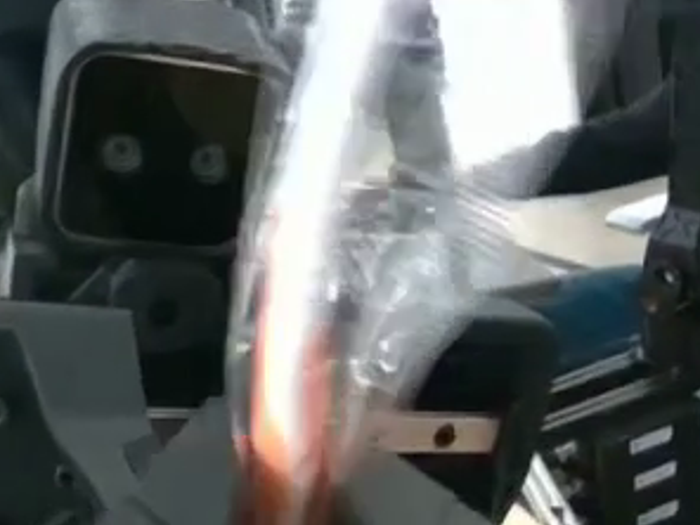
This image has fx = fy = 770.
What's the depth to point (351, 450)? No need to be exact. -> It's about 9 cm away.
What's the depth to the wrapped toothbrush seen at (289, 469)? No need to be exact. -> It's about 9 cm away.
What's the depth to point (192, 237)? No need to be exact. -> It's about 17 cm away.
